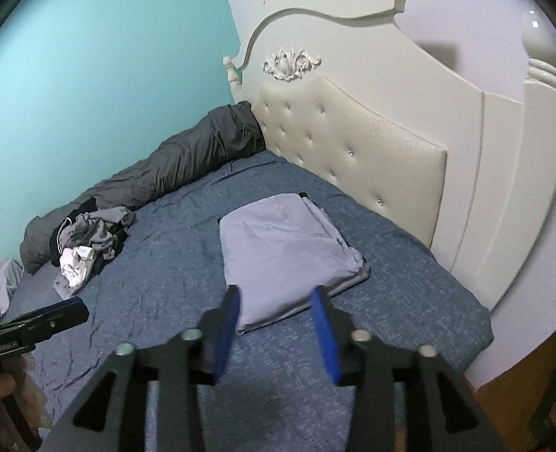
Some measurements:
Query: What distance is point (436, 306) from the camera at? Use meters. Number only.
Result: 0.309
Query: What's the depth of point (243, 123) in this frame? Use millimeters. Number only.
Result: 1013
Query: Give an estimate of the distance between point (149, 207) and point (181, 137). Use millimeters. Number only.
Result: 429
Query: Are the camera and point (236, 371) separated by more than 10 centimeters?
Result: yes
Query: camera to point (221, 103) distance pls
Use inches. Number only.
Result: 48.8
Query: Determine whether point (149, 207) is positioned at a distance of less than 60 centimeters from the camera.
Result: no
